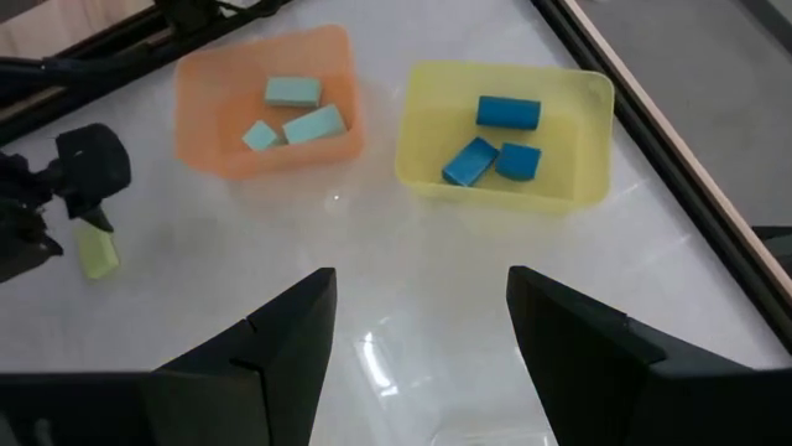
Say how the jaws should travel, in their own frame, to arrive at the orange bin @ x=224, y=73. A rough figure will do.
left: 20 cm, up: 5 cm, forward: 38 cm
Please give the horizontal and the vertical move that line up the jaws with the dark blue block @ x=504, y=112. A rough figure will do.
right: 10 cm, up: 2 cm
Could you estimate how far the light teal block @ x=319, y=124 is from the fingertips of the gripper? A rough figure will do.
35 cm
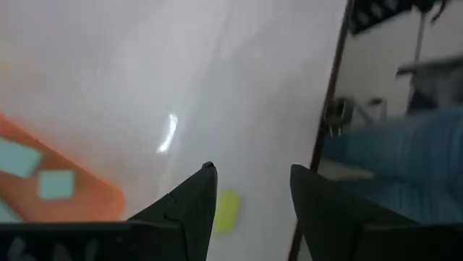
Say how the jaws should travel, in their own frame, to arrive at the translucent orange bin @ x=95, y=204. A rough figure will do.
left: 19 cm, down: 13 cm, forward: 16 cm
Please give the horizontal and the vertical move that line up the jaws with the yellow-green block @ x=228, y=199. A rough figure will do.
left: 2 cm, down: 18 cm
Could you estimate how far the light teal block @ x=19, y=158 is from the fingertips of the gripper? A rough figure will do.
28 cm
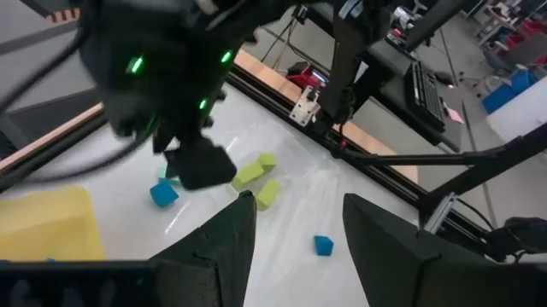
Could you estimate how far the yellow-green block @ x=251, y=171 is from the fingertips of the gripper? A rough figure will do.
44 cm
